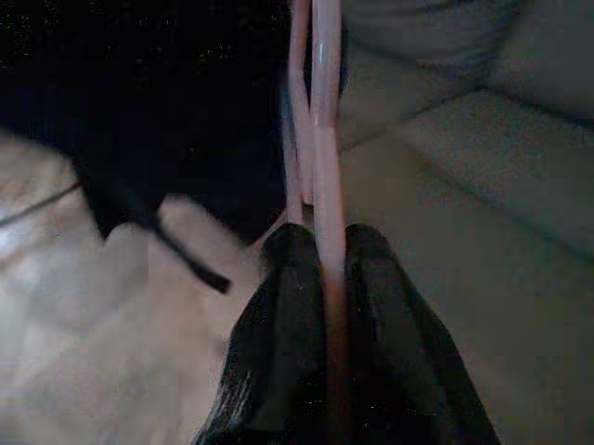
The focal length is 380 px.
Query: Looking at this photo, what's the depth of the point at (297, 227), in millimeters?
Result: 87 millimeters
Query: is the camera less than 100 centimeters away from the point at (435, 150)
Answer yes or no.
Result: yes
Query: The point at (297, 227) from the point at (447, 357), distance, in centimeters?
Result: 4.1 centimeters
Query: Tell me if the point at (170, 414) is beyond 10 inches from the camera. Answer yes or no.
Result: yes
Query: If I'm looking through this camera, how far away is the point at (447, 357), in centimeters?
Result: 6.0 centimeters
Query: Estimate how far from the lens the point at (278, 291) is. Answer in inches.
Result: 2.6 inches
